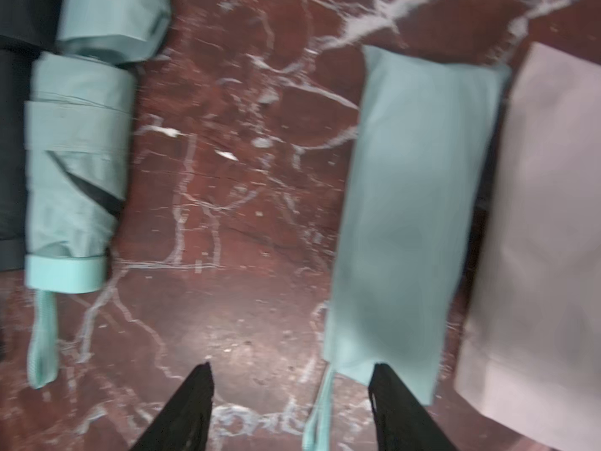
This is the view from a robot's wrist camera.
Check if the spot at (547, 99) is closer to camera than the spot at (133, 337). Yes
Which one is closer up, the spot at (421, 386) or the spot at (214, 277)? The spot at (421, 386)
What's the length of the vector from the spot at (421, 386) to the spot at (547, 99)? About 14.5 centimeters
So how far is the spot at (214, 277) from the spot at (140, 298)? About 6.3 centimeters
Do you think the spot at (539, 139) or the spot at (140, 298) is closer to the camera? The spot at (539, 139)
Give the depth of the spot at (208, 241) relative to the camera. About 20.9 centimeters
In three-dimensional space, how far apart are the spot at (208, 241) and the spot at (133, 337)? About 9.3 centimeters
